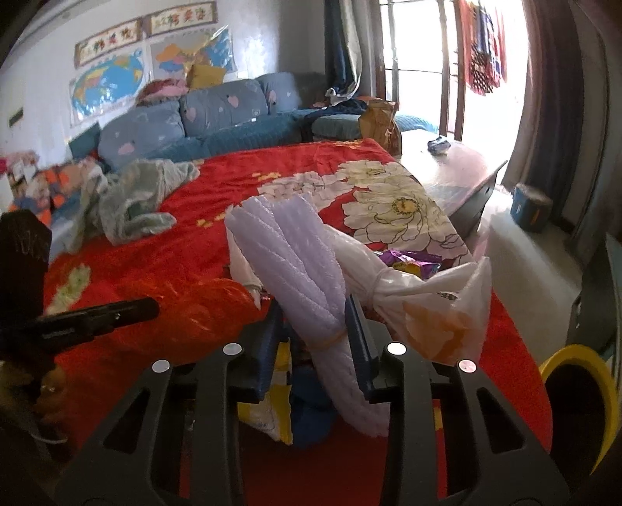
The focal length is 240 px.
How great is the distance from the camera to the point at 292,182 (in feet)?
1.453

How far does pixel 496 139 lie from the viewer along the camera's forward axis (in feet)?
5.723

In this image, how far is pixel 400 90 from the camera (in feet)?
7.102

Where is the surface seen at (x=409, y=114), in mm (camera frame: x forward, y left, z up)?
(1990, -983, 1333)

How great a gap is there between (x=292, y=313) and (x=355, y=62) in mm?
2892

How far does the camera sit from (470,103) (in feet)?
6.071

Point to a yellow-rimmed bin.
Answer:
(575, 408)

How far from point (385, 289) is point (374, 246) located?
0.435 feet

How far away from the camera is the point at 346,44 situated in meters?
1.916

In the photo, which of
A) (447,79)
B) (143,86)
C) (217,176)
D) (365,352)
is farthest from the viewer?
(143,86)

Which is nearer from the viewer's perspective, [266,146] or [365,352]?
[365,352]

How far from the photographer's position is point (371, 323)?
0.313ft

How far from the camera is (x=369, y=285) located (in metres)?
0.161

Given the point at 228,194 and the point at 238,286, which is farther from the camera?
the point at 228,194

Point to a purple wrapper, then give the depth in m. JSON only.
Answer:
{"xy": [408, 265], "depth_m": 0.179}

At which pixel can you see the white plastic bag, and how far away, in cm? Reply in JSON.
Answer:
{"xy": [435, 288], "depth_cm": 12.3}

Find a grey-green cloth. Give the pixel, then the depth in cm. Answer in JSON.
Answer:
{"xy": [128, 198], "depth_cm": 37.2}

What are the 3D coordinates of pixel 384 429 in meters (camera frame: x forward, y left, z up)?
(0.100, -0.040, -0.100)

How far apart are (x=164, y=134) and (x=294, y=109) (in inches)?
61.61

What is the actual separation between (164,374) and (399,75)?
9.854 ft

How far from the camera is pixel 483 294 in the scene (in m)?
0.103
